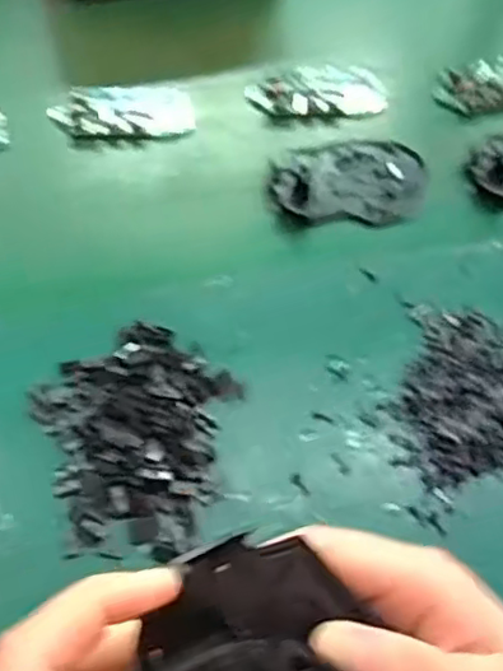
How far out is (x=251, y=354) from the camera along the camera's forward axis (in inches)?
18.71

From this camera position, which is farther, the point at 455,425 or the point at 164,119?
the point at 164,119

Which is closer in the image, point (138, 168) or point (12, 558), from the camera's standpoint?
point (12, 558)

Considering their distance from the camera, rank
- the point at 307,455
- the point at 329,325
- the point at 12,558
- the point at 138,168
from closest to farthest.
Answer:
the point at 12,558
the point at 307,455
the point at 329,325
the point at 138,168

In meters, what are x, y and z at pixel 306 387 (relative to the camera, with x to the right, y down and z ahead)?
(0.032, 0.033, 0.468)

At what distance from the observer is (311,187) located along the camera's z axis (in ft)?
1.816

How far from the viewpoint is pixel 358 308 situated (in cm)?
50.1

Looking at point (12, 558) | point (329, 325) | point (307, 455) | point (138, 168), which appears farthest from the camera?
point (138, 168)

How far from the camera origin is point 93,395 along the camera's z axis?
0.437m

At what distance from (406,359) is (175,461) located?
16.0cm

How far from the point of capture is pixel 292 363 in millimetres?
476

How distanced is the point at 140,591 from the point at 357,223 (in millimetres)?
396

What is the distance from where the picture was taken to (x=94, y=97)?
0.578 meters

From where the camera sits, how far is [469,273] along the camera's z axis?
0.527 m

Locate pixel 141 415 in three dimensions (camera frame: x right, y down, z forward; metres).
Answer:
(-0.063, 0.046, 0.428)

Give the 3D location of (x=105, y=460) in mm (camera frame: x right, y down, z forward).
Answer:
(-83, 71, 420)

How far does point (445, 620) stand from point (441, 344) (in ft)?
0.895

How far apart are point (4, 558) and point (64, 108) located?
335mm

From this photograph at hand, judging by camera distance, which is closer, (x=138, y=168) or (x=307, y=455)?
(x=307, y=455)

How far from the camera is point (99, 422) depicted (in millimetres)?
428

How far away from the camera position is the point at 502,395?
1.543 ft

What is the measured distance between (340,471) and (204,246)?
181mm

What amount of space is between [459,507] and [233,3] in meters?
0.490
